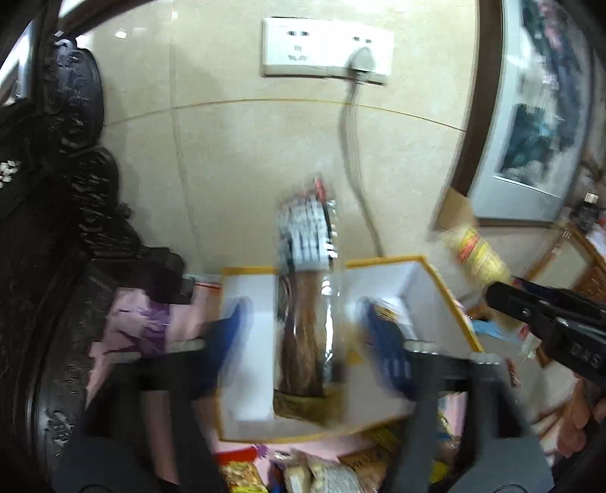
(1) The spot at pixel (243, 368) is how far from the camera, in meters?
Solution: 0.308
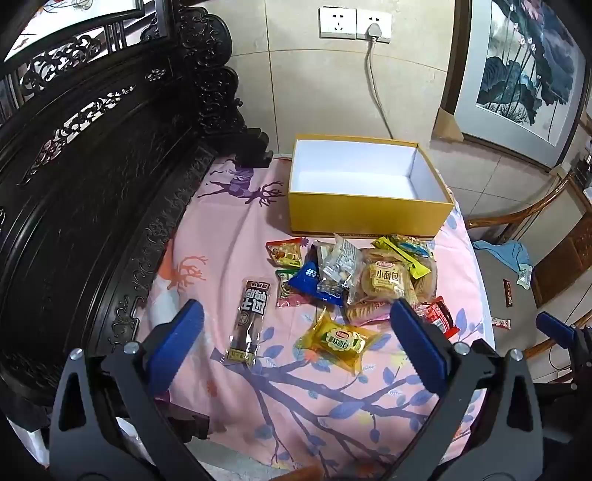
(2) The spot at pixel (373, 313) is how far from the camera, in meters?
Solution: 0.333
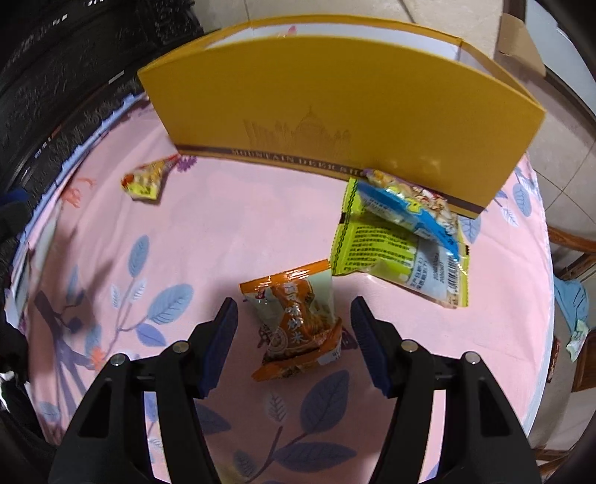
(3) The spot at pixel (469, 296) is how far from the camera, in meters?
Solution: 0.126
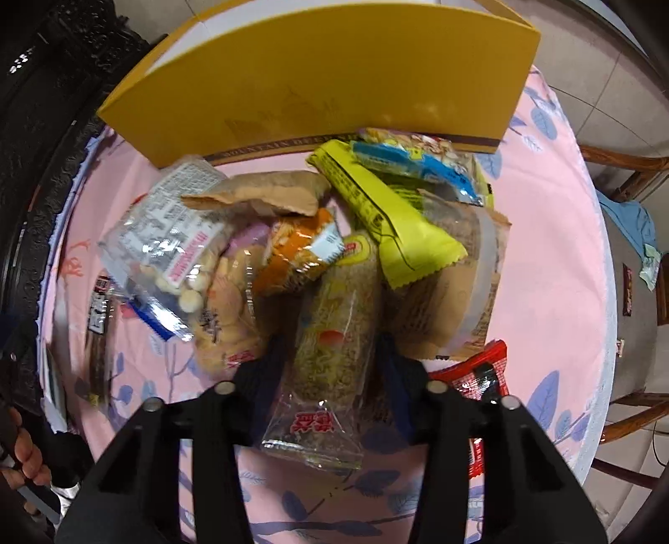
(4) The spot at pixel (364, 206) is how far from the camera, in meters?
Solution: 0.125
